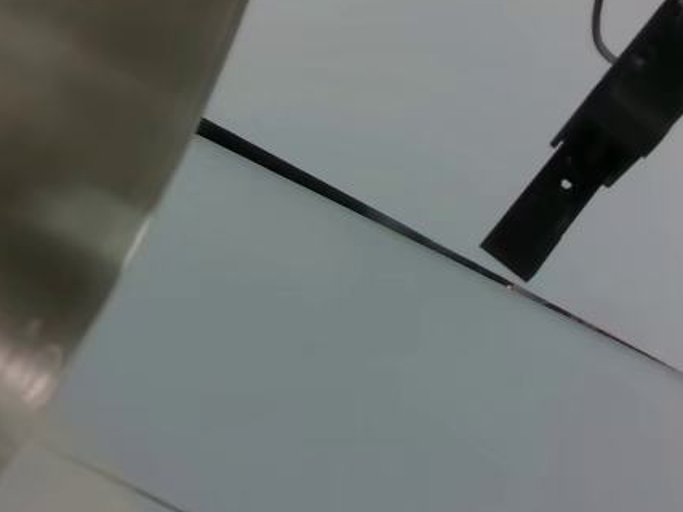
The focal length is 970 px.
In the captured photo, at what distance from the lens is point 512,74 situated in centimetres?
79.1

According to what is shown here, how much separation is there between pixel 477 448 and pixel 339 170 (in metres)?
0.295

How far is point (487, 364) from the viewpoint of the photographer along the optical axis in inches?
30.47

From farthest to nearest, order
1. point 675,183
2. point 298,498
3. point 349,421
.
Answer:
point 675,183, point 349,421, point 298,498

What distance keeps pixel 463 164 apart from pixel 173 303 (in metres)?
0.293

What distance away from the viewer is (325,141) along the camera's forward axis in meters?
0.858

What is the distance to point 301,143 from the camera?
0.864 metres

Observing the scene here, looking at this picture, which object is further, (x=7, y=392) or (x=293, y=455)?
(x=293, y=455)

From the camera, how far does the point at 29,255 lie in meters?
0.279

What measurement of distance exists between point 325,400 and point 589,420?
231 millimetres

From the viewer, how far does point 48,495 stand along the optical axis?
1.708 ft

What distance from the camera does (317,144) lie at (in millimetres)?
861

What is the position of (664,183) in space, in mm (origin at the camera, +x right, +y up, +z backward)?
(263, 59, -802)

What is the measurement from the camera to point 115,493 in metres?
0.538

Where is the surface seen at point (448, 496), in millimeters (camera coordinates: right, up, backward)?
(70, -158, -639)

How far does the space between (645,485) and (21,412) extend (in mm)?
571

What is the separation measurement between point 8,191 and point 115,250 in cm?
3.5

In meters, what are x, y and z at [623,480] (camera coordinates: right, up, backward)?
(0.207, -0.166, -0.726)

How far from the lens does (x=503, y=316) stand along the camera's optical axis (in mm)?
838

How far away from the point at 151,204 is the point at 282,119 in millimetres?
579

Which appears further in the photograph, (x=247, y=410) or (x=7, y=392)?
(x=247, y=410)

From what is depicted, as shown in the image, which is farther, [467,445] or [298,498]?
[467,445]

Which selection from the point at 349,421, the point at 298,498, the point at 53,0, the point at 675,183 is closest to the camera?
the point at 53,0
